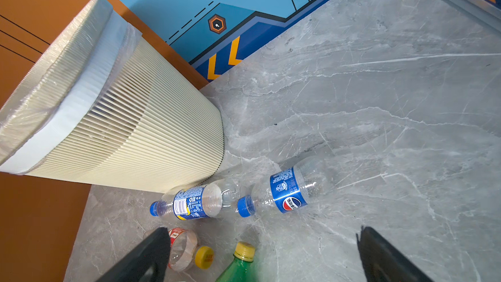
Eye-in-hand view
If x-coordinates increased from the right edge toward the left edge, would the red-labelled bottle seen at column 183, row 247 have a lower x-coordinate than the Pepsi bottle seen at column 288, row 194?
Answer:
no
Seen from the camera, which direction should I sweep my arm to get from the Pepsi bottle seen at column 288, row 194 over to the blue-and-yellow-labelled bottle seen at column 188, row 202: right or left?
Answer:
left
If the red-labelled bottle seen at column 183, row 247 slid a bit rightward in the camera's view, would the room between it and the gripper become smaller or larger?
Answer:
smaller
